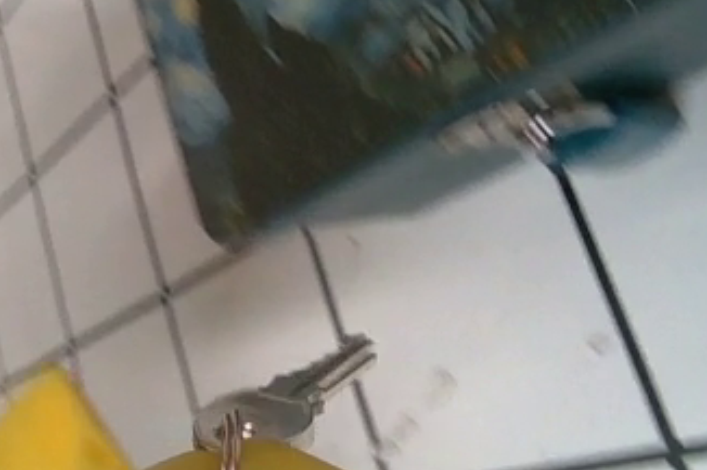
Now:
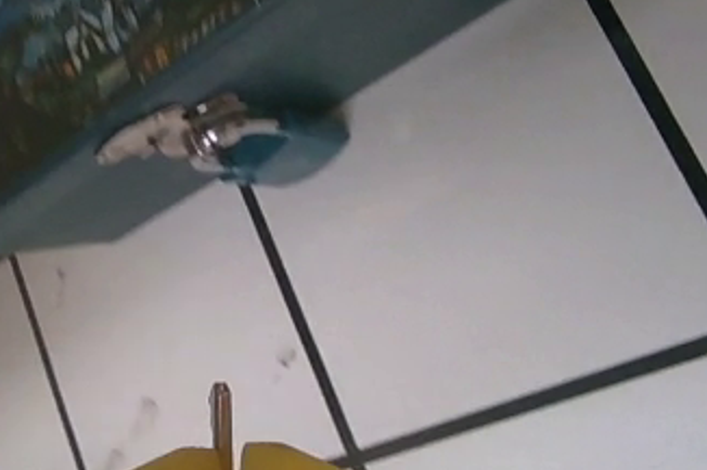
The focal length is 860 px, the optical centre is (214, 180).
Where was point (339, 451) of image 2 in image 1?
[655, 446]
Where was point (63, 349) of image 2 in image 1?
[357, 318]
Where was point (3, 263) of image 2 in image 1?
[294, 229]
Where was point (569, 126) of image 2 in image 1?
out of view
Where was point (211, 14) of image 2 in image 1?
[577, 15]
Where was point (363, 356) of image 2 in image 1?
[689, 351]
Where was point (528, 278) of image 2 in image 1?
out of view
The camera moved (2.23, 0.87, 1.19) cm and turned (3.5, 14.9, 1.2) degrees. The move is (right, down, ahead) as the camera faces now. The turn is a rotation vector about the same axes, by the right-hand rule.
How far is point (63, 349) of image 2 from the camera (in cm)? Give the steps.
In image 1: (357, 318)
Lens distortion: small
Without the rotation = (357, 318) rotated by (-3.5, -14.9, -1.2) degrees = (136, 370)
Shift in x = 136 - 63 = 73 px
Pixels from centre = 136 - 214 = -78 px
Depth = (focal length * move right - pixels from centre * move ahead) / shift = (860 * 2.23 - (-78) * 1.19) / 73 = (1917.8 - (-92.82)) / 73 = 2010.62 / 73 = 27.5 cm
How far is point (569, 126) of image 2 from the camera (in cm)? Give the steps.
In image 1: out of view, so can't triangulate
Depth by eye ≈ 18.3 cm
